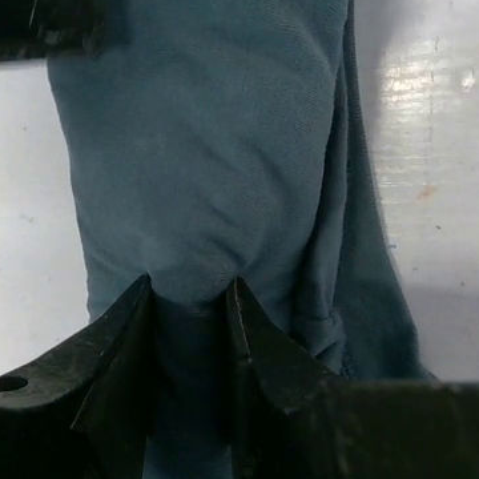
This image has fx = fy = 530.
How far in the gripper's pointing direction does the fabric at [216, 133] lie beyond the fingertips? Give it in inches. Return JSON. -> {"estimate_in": 0.7}
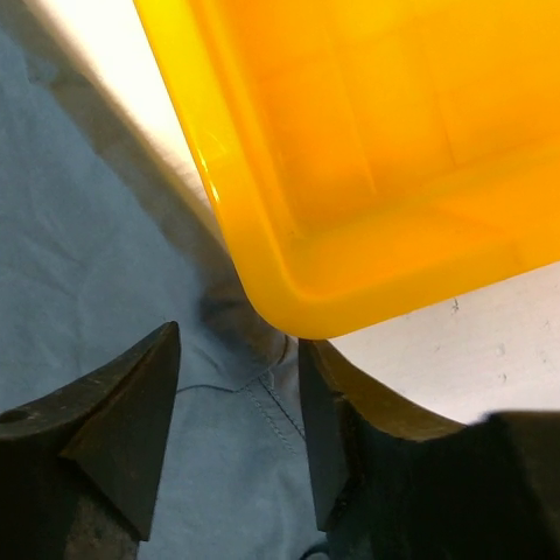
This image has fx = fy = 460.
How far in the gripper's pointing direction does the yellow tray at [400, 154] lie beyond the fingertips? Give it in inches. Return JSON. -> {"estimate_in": 2.2}
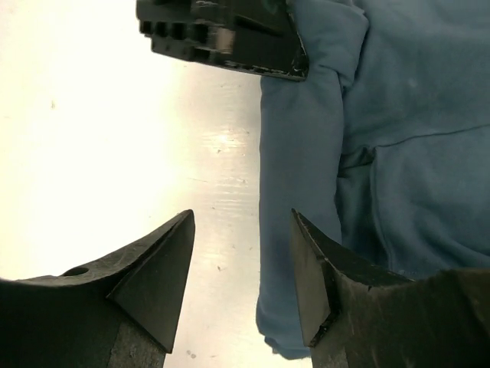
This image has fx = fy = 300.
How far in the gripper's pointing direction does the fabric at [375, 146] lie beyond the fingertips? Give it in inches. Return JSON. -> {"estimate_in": 2.6}
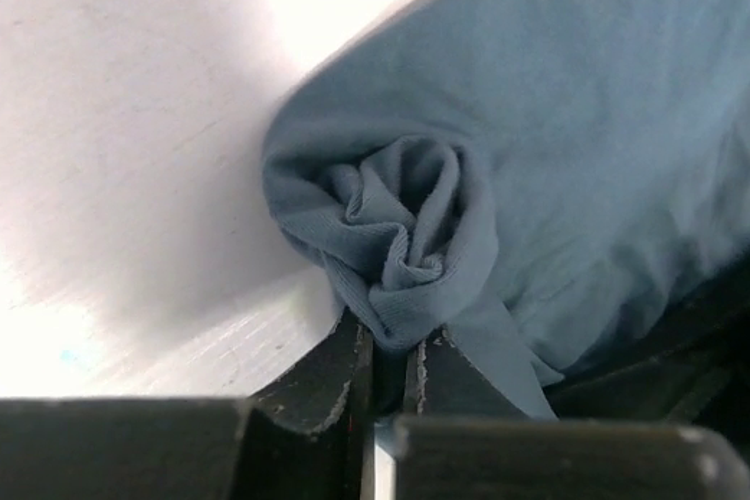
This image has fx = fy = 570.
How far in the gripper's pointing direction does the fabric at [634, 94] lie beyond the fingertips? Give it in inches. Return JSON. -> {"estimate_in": 2.9}
